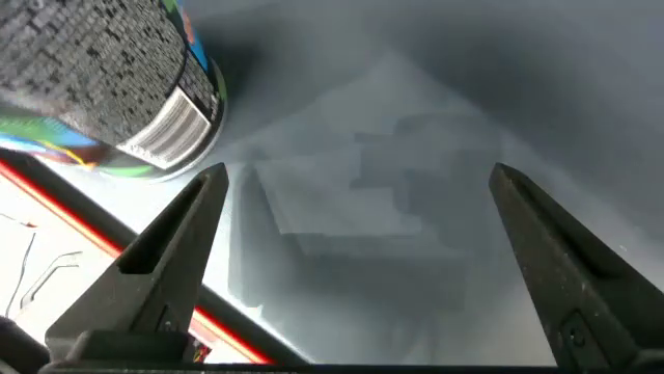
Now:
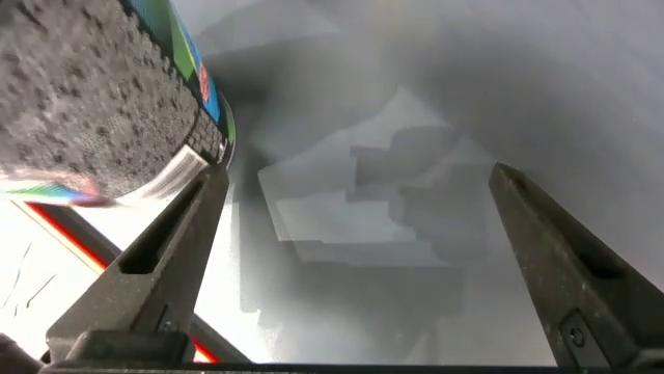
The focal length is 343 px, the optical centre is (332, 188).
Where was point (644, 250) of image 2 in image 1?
[605, 178]
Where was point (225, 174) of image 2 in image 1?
on the gripper
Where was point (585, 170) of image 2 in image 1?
[545, 102]
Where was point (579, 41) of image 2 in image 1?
out of view
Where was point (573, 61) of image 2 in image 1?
out of view
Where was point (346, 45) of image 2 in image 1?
out of view
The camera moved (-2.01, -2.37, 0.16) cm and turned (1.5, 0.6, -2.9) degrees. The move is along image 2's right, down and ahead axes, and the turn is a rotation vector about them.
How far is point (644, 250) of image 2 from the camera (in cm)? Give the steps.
In image 1: (605, 178)
Lens distortion: small
With the camera's turn undone = (605, 178) rotated by (-1.5, -0.6, 2.9) degrees = (599, 201)
Disparity in y = 201 - 250 = -49 px
Pixels from centre = 201 - 188 = 13 px
Depth = (focal length × move down - pixels from centre × move ahead) / disparity = (343 × (-2.37) - 13 × 0.16) / (-49) = (-812.91 - 2.08) / (-49) = -814.99 / (-49) = 16.6 cm
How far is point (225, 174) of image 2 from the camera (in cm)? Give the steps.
In image 1: it moves with the camera, so can't triangulate
Estimated depth ≈ 13.3 cm
